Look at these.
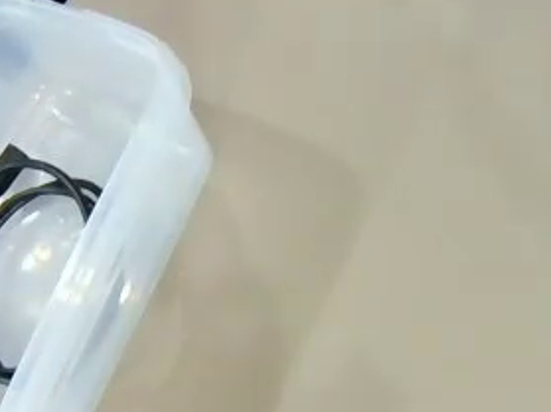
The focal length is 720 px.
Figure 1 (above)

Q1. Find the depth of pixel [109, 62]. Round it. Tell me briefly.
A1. 43 cm, roughly.

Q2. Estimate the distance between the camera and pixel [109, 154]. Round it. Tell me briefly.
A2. 50 cm.

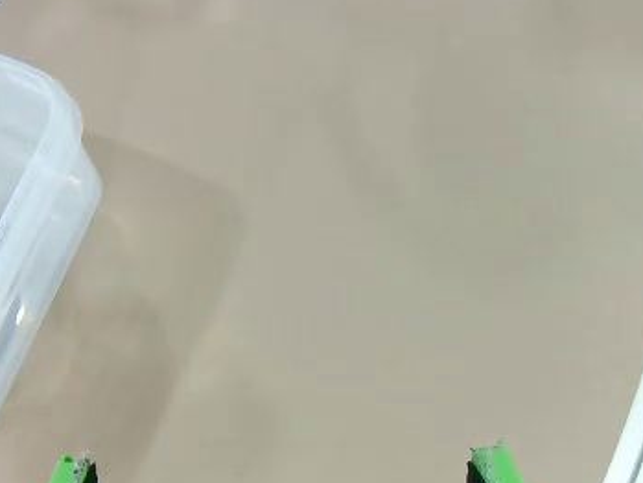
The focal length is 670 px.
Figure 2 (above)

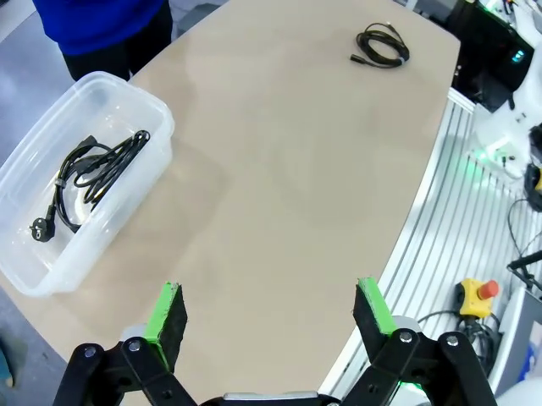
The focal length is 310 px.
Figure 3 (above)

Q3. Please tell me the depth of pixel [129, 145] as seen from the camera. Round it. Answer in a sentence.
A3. The depth is 42 cm.

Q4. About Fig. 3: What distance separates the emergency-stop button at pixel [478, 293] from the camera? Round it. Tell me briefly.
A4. 54 cm from the camera.

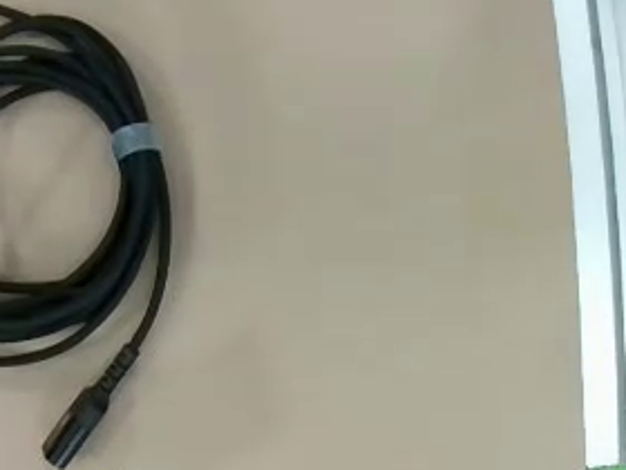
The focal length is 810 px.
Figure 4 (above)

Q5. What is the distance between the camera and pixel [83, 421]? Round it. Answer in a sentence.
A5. Pixel [83, 421] sits about 30 cm away.

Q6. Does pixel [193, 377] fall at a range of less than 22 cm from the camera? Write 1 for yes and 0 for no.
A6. 0

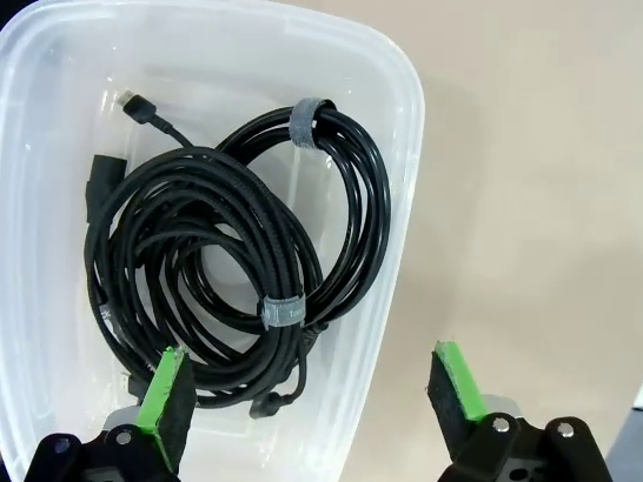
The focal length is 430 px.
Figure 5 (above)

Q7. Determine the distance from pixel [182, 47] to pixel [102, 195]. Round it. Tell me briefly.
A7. ~11 cm

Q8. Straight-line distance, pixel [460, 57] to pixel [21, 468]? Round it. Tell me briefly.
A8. Roughly 42 cm.

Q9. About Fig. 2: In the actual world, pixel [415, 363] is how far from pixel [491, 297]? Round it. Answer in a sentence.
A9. That's roughly 7 cm.

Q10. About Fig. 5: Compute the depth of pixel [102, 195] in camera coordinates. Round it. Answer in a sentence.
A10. It's about 24 cm away.

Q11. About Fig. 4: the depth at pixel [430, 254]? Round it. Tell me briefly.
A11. Roughly 32 cm.

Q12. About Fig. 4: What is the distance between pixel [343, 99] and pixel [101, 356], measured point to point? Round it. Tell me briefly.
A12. ~14 cm

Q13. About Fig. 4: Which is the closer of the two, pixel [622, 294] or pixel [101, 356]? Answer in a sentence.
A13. Pixel [101, 356] sits closer.

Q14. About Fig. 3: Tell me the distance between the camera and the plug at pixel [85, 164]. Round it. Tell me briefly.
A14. Roughly 44 cm from the viewpoint.

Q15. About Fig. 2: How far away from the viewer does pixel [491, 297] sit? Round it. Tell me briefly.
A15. Somewhere near 42 cm.

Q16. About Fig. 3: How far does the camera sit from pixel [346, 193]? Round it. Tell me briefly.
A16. About 50 cm.

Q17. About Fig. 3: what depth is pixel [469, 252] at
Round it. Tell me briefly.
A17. Maybe 64 cm.

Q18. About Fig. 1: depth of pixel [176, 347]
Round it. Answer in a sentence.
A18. Pixel [176, 347] sits about 45 cm away.

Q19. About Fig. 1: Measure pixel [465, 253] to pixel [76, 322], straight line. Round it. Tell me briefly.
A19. Close to 23 cm.

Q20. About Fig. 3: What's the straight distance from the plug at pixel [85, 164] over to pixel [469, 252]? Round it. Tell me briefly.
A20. Roughly 84 cm.

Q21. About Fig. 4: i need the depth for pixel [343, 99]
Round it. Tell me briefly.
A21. About 32 cm from the camera.

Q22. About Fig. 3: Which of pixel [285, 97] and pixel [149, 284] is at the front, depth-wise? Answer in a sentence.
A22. I'd say pixel [149, 284].

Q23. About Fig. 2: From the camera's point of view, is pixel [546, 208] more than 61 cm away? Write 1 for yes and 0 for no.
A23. 0

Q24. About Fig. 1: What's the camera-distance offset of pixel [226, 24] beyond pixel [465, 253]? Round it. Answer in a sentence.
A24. It's 11 cm farther away.

